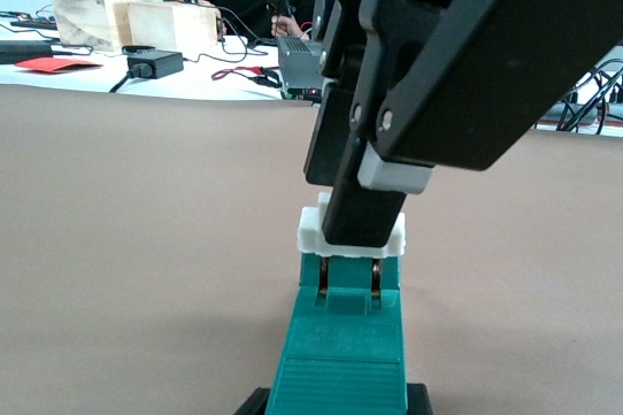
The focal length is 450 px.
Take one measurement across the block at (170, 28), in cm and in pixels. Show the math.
Physical size ≈ 18.9 cm
Edges: (131, 28), (216, 28)
Size in pixels = 216 - 131 = 85 px
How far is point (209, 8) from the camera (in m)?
0.995
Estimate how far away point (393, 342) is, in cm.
15.3
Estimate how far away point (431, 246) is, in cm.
28.1
